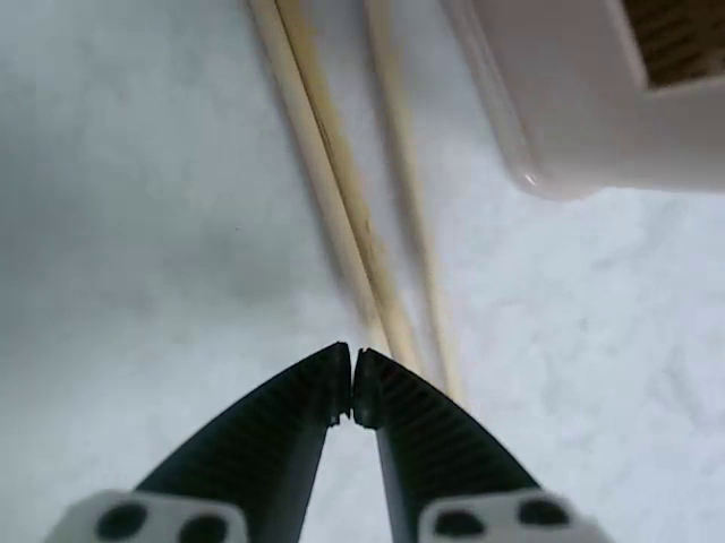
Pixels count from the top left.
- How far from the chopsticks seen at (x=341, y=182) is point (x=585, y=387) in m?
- 0.12 metres.
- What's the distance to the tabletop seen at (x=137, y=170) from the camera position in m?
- 0.16 metres.
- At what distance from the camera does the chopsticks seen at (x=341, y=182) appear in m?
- 0.16 metres.
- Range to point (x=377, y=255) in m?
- 0.17 metres.
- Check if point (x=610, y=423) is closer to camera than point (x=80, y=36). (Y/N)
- N.
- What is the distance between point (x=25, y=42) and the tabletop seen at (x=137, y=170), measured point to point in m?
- 0.05 metres.
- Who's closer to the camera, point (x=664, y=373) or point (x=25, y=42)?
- Point (x=25, y=42).
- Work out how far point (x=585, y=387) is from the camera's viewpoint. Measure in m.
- 0.20 metres.
